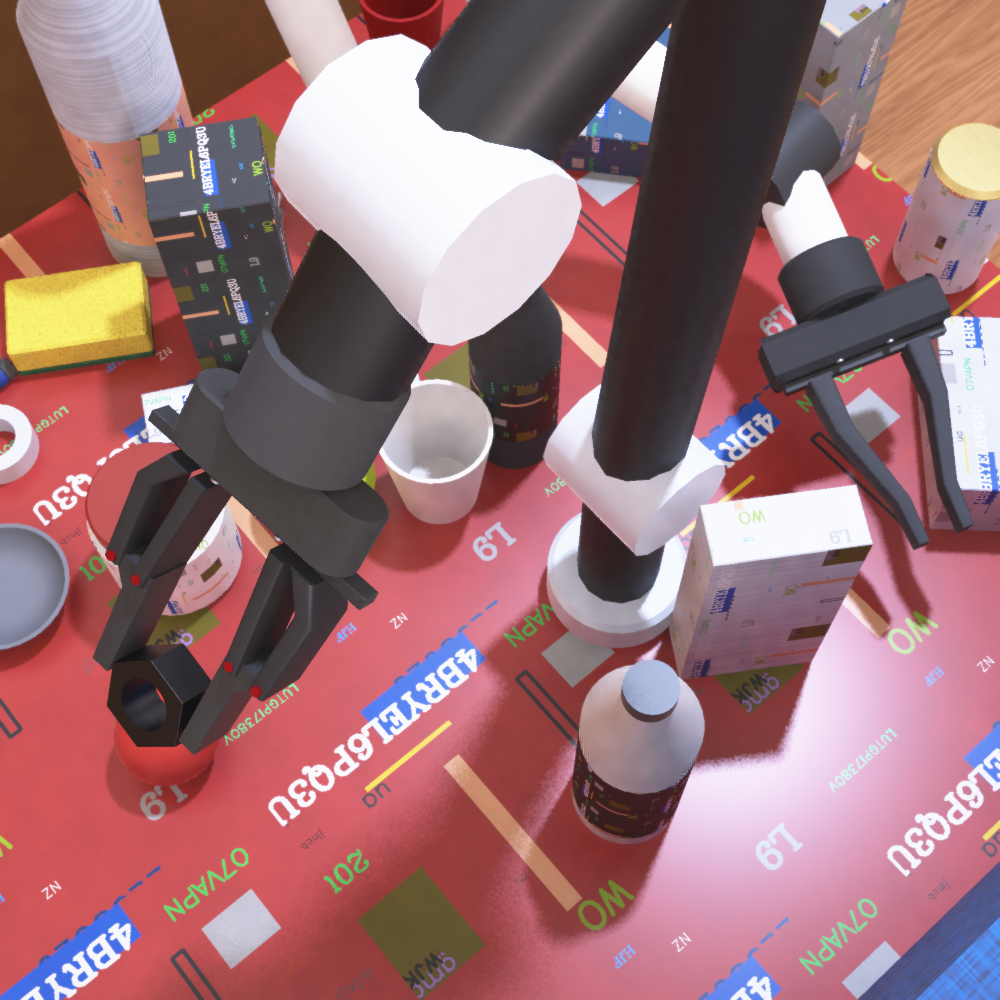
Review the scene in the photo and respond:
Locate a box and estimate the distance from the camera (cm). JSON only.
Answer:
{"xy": [217, 233], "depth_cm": 94.1}

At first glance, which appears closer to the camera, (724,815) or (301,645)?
(301,645)

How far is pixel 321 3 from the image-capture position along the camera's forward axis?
99.0 centimetres

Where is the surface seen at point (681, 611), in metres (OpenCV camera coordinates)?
(0.114, 0.070, 0.944)

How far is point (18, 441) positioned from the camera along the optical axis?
1.05 meters

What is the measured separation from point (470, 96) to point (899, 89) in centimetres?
188.8

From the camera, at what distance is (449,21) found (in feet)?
4.07

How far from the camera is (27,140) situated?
4.567 feet

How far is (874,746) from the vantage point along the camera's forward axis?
96.8cm

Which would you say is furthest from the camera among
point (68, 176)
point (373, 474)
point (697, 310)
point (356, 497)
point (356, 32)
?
point (68, 176)

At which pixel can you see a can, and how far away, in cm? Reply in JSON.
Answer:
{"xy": [953, 209], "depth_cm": 102.9}

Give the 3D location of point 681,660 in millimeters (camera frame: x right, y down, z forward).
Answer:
(117, 104, 969)

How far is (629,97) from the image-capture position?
3.156 ft

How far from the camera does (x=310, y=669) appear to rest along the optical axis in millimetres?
994

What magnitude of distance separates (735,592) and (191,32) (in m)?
0.88

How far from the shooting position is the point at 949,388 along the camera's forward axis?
101.2cm

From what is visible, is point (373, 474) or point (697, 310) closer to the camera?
point (697, 310)

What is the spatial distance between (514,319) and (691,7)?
37.4 centimetres

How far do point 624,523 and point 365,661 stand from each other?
0.25 meters
